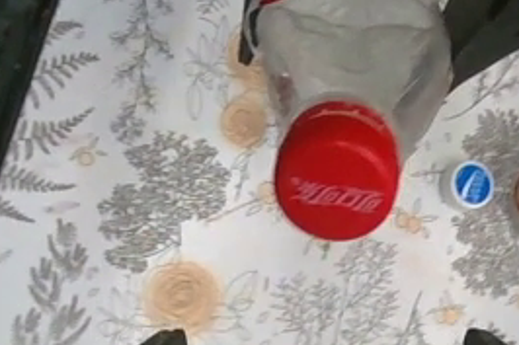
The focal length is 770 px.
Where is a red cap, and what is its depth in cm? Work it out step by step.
Location: (336, 182)
Edge pixels: (327, 239), (348, 102)
Span in the image = sqrt((348 - 327)**2 + (239 - 102)**2) = 139 px
Actual span ~ 3.2 cm
Distance from the camera = focal length * actual span / span in the image = 770 * 3.2 / 139 = 17.7 cm
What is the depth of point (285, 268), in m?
0.442
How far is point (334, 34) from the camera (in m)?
0.220
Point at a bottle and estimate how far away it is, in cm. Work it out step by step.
Location: (350, 32)
Edge pixels: (270, 92), (449, 59)
Span in the image = sqrt((449 - 270)**2 + (92 - 59)**2) = 182 px
Actual span ~ 5.6 cm
Distance from the camera = focal length * actual span / span in the image = 770 * 5.6 / 182 = 23.7 cm
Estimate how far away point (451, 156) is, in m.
0.481
